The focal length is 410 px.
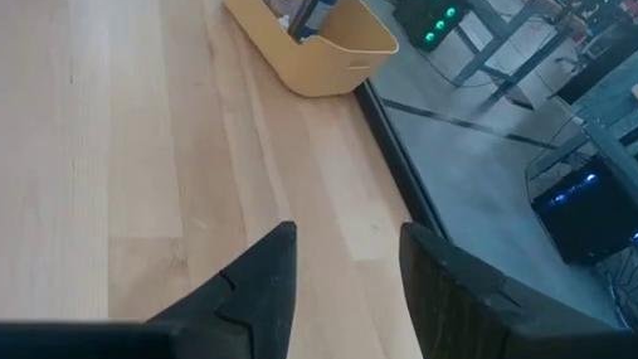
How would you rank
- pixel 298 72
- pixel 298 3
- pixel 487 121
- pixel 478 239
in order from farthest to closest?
1. pixel 487 121
2. pixel 478 239
3. pixel 298 3
4. pixel 298 72

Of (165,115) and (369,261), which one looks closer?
(165,115)

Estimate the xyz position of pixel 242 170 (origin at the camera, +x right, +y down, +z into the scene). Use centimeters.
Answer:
(-6.5, -0.7, 34.3)

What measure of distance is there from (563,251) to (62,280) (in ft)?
9.22

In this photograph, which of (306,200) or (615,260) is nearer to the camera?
(306,200)

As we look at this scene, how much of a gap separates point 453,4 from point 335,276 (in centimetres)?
331.2

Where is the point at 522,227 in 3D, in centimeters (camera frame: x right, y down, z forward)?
(122.7, 28.8, 248.0)

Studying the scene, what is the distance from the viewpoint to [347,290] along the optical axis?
325 millimetres

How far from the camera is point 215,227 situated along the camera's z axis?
0.29 m

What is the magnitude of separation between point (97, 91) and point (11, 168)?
0.10 metres

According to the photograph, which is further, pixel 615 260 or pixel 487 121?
pixel 487 121

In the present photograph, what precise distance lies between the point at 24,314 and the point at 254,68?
31.9cm

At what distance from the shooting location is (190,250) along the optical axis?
0.27 metres

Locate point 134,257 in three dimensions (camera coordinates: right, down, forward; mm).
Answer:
(-115, 48, 249)

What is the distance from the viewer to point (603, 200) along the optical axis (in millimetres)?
2390

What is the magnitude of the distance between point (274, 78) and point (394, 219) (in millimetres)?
201

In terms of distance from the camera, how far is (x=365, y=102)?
0.51 meters

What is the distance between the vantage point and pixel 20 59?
29.0 centimetres

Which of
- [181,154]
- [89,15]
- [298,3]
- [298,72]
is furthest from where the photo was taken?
[298,3]

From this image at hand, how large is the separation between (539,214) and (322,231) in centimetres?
271.9

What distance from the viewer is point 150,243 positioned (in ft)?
0.85

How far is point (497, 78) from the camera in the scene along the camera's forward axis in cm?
358.6

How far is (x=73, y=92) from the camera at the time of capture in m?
0.30
